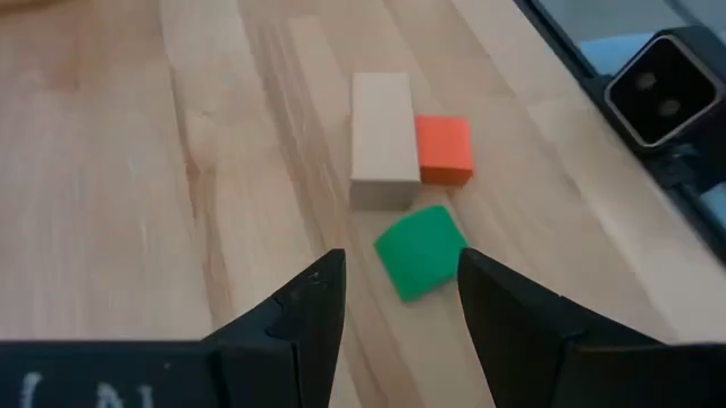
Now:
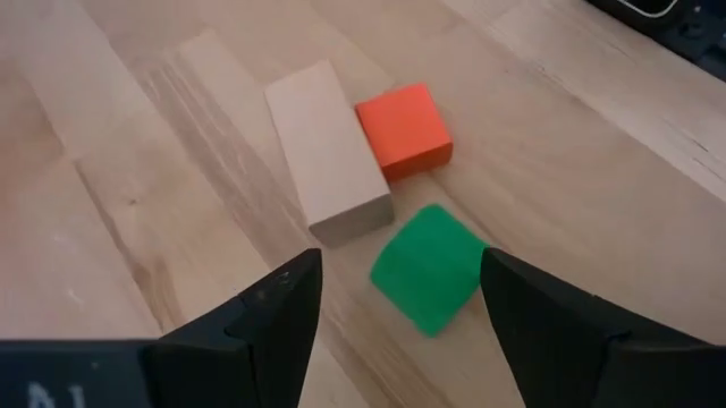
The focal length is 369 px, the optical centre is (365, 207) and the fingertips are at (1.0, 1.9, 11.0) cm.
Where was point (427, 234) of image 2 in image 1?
[427, 225]
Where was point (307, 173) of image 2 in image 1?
[366, 145]
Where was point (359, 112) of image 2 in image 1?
[417, 120]
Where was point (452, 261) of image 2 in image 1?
[437, 251]
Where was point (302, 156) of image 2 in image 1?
[366, 132]
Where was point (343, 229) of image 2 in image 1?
[372, 197]
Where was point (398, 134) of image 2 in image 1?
[439, 147]
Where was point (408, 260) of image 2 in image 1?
[406, 241]
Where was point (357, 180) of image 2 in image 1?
[400, 164]
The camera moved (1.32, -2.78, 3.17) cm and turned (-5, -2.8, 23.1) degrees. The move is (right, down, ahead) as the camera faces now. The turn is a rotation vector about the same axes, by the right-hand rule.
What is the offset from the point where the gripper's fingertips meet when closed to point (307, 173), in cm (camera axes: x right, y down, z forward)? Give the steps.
Same point in image 1: (366, 145)
Lens distortion: small
Corrected for the turn = (366, 145) rotated by (5, 2.8, -23.1) degrees = (352, 113)
Shift in y = 113 - 173 = -60 px
Pixels from centre = 113 - 207 = -94 px
Depth = (focal length * move down - pixels from centre * move ahead) / shift = (369 * (-2.78) - (-94) * 3.17) / (-60) = (-1025.82 - (-297.98)) / (-60) = -727.84 / (-60) = 12.1 cm
Right of the camera = (x - centre x) * depth / focal length = (307 - 365) * 12.1 / 369 = -1.9 cm
Down from the camera = (y - centre y) * depth / focal length = (173 - 207) * 12.1 / 369 = -1.1 cm
From the fingertips = (right, down, depth) - fingertips = (-1.9, -1.1, 12.1) - (1.0, 1.9, 11.0) = (-2.9, -3.0, 1.1) cm
Between the fingers? no
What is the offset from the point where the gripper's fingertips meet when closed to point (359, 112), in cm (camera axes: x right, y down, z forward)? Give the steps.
Same point in image 1: (417, 120)
Lens distortion: small
Corrected for the turn = (417, 120) rotated by (5, 2.8, -23.1) degrees = (390, 68)
Shift in y = 68 - 112 = -44 px
Pixels from centre = 68 - 207 = -139 px
Depth = (focal length * move down - pixels from centre * move ahead) / shift = (369 * (-2.78) - (-139) * 3.17) / (-44) = (-1025.82 - (-440.63)) / (-44) = -585.19 / (-44) = 13.3 cm
Right of the camera = (x - centre x) * depth / focal length = (359 - 365) * 13.3 / 369 = -0.2 cm
Down from the camera = (y - centre y) * depth / focal length = (112 - 207) * 13.3 / 369 = -3.4 cm
From the fingertips = (right, down, depth) - fingertips = (-0.2, -3.4, 13.3) - (1.0, 1.9, 11.0) = (-1.2, -5.3, 2.3) cm
Between the fingers? no
